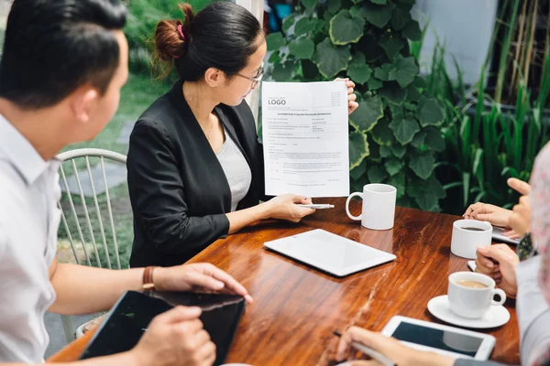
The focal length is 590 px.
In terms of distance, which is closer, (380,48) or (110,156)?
(110,156)

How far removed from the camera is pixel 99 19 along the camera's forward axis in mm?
1005

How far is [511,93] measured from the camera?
344 centimetres

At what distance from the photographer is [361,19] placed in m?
2.73

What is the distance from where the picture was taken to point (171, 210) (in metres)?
1.70

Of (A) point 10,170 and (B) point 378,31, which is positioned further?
(B) point 378,31

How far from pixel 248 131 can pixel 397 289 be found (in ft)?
3.09

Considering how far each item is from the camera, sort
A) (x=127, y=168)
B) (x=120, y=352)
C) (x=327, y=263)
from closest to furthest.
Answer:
(x=120, y=352) → (x=327, y=263) → (x=127, y=168)

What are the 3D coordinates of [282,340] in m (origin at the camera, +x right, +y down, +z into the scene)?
(0.01, 0.30, 1.11)

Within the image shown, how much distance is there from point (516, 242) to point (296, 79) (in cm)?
156

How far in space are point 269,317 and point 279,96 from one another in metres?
0.83

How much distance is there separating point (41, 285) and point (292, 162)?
96 cm

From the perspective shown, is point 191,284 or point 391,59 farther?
point 391,59

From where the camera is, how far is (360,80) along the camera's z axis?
2766 mm

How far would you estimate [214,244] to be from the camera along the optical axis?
1605 mm

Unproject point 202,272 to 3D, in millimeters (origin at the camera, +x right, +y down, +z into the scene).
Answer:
(-155, 190, 1248)

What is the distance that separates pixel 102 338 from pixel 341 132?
1049 millimetres

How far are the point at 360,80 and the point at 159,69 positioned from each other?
1.12m

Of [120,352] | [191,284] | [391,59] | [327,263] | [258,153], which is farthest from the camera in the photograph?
[391,59]

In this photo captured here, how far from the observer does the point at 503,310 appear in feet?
4.11

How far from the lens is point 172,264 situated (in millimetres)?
1806

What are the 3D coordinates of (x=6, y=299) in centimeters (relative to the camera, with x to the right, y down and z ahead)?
(-47, 20, 102)

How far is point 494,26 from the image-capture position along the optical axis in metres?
3.44
